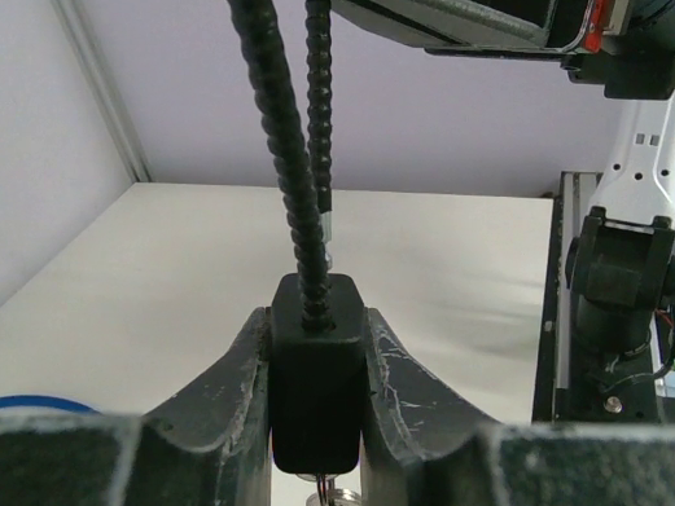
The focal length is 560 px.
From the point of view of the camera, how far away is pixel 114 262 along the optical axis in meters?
0.81

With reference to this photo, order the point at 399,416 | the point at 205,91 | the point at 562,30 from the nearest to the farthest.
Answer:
the point at 399,416, the point at 562,30, the point at 205,91

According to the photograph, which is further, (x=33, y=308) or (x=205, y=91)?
(x=205, y=91)

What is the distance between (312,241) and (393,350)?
0.03 metres

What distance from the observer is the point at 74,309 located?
733 mm

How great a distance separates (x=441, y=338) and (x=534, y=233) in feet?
0.70

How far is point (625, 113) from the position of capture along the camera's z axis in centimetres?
44.3

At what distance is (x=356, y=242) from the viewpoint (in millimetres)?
748

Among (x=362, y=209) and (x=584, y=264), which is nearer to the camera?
(x=584, y=264)

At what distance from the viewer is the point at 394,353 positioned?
10.9cm

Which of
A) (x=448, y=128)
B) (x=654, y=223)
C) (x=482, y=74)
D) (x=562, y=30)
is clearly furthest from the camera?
(x=448, y=128)

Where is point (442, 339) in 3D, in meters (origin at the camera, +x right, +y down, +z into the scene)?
(0.111, 0.092, 0.592)

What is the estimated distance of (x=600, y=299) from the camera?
0.46 metres

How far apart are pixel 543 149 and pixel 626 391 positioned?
0.40 metres

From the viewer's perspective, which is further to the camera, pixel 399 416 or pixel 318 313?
pixel 318 313

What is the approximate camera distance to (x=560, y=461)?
0.03m

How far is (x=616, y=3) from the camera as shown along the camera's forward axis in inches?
5.33

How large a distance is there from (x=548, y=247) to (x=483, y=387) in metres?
0.23

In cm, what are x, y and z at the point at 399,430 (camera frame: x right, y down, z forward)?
(0.8, 2.4, 7.6)

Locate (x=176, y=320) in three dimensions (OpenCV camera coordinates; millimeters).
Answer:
(-198, 83, 683)

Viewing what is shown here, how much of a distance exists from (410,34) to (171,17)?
0.79 m

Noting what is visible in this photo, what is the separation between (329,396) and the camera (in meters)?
0.11

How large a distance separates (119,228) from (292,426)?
2.787 ft
